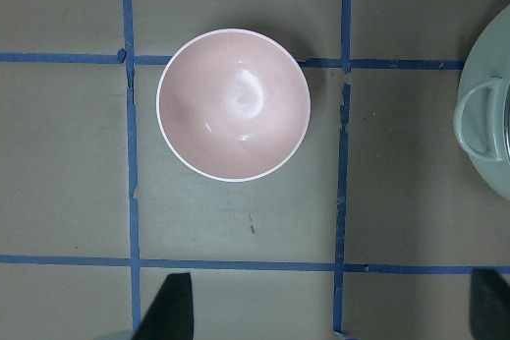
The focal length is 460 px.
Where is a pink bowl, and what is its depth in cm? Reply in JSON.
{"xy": [234, 93], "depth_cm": 50.1}
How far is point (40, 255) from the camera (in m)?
0.539
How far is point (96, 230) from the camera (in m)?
0.533
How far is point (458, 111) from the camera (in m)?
0.400
